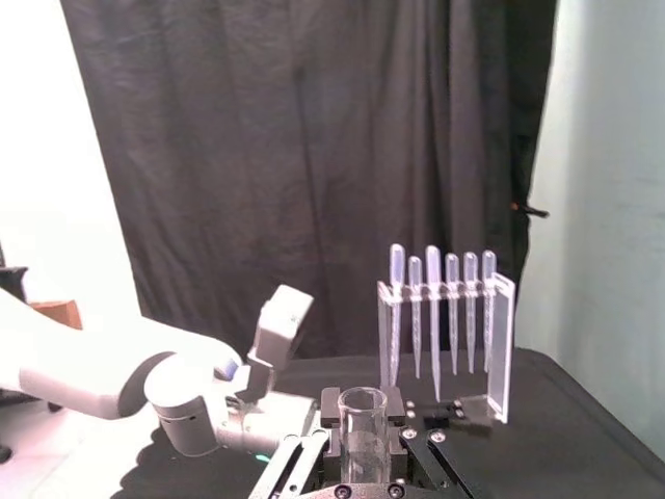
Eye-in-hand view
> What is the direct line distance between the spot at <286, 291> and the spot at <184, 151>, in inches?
They're about 42.6 in apart.
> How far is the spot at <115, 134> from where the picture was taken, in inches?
Maybe 49.6 in.
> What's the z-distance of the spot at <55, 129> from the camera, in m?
Depth: 1.745 m.
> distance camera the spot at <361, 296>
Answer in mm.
Approximately 1181 mm.
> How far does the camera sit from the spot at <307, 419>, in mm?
The camera is 342 mm from the spot at <307, 419>.
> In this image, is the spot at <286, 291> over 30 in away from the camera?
nope
